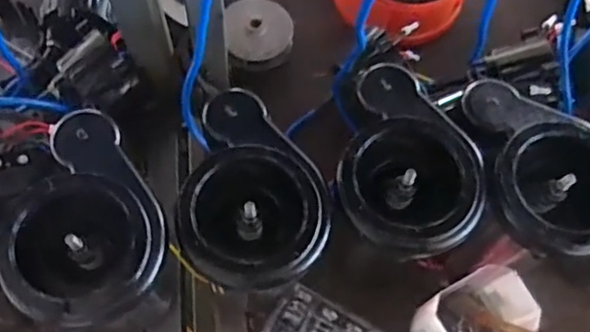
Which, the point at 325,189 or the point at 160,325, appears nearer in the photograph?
the point at 325,189

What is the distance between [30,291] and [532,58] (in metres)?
0.540

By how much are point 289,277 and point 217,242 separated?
0.255 ft

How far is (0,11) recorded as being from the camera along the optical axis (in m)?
0.693

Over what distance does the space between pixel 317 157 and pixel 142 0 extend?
256 millimetres

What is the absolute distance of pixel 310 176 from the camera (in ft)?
1.468

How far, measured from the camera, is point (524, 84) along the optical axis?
61.7 cm

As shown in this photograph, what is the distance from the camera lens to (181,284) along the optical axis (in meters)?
0.565

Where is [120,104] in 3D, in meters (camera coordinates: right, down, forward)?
(-0.197, -0.068, 0.632)

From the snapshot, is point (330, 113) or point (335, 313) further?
point (330, 113)

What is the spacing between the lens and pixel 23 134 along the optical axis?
0.593 meters

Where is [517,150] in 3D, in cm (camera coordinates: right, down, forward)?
(17.8, -1.1, 45.1)

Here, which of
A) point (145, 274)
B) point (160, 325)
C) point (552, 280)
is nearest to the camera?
point (145, 274)

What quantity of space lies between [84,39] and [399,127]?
35.0cm

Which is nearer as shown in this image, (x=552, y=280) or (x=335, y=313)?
(x=335, y=313)

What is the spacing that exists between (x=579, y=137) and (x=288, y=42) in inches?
13.81

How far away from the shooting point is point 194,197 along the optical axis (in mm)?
428

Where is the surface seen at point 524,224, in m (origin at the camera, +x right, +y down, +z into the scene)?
(0.181, 0.046, 0.439)

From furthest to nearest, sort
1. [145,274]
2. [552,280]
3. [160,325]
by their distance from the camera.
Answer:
[552,280] > [160,325] > [145,274]

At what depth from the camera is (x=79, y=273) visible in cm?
42.8

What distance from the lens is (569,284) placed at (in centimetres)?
61.2

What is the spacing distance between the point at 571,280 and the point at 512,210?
0.776ft

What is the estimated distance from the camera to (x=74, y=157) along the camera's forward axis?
0.435 metres
